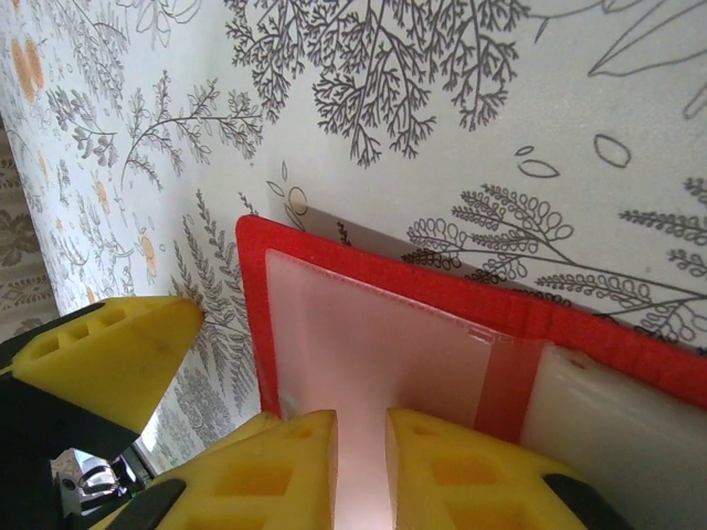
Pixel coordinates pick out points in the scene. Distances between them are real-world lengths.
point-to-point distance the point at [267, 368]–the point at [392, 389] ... 2.1 inches.
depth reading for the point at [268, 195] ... 4.7 inches.
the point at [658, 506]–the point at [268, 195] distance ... 4.1 inches.
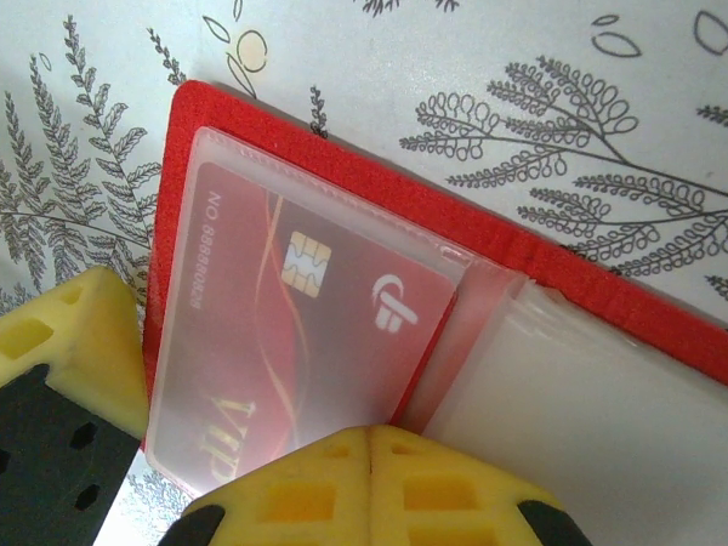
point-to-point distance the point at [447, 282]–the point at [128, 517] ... 6.2 inches.
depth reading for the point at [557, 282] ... 2.8 inches.
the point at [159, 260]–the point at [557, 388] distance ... 3.5 inches.
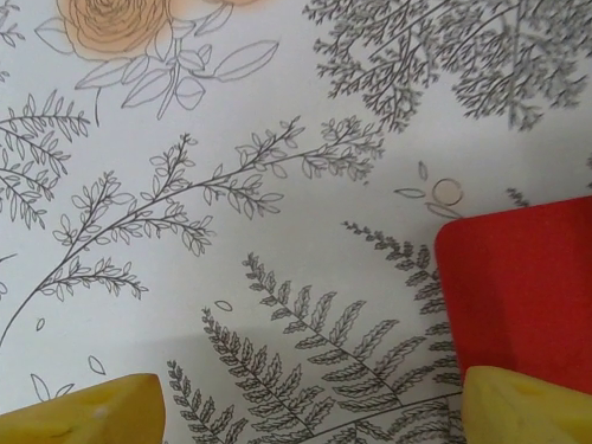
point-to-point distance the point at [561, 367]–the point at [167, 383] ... 4.1 inches.
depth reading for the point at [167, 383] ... 5.1 inches.
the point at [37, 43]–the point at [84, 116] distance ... 1.2 inches.
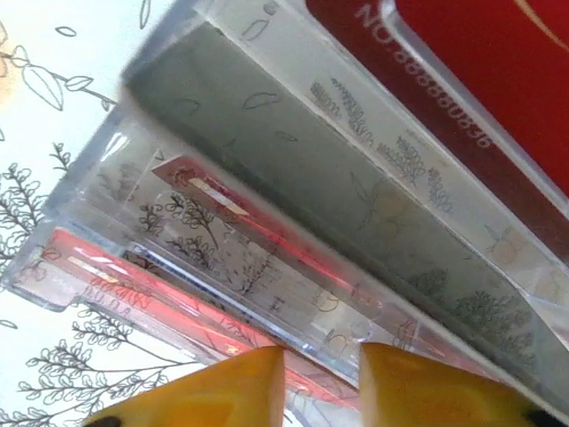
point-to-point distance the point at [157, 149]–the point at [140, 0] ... 1.5 inches.
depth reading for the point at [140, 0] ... 4.4 inches.
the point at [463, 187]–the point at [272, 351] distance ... 3.7 inches.
